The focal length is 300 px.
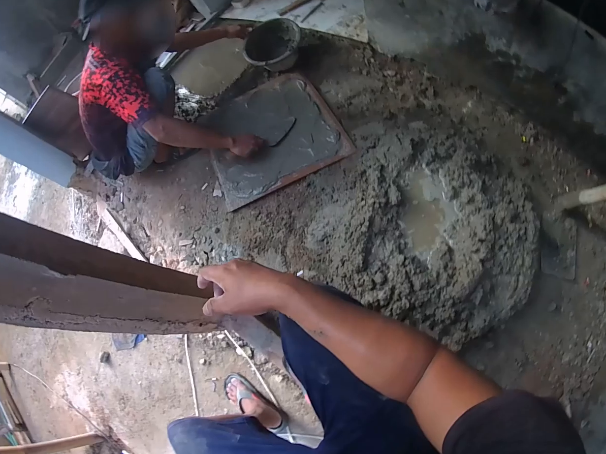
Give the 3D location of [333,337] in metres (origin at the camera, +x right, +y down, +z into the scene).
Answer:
(0.040, 0.133, 0.350)

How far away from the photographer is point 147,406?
102.8 centimetres

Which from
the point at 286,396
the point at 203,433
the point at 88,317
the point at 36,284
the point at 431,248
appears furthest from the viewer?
the point at 286,396

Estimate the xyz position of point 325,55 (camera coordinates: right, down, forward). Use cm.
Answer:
(12.4, -76.6, 120.3)

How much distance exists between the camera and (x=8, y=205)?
6.113 feet

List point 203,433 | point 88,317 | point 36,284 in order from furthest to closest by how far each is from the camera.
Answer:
point 203,433 > point 88,317 > point 36,284

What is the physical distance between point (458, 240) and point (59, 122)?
1.733m

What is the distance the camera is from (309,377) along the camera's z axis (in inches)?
15.99

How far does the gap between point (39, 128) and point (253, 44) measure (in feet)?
3.790

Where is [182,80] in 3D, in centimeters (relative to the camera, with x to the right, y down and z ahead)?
(-58.7, -75.5, 132.7)

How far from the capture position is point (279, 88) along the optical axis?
117.9cm

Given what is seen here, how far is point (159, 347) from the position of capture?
1.108m

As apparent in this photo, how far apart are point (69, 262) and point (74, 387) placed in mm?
1412

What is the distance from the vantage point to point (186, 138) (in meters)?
0.876

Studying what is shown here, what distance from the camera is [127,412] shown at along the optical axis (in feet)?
3.377

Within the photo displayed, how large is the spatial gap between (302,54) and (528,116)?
40.49 inches

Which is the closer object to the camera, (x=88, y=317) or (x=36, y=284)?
(x=36, y=284)

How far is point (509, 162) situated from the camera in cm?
89.0

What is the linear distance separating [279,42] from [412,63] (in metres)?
0.592

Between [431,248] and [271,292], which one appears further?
[431,248]

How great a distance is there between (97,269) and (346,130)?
36.37 inches

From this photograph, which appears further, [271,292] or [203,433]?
[203,433]

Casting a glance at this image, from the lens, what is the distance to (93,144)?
0.927 meters
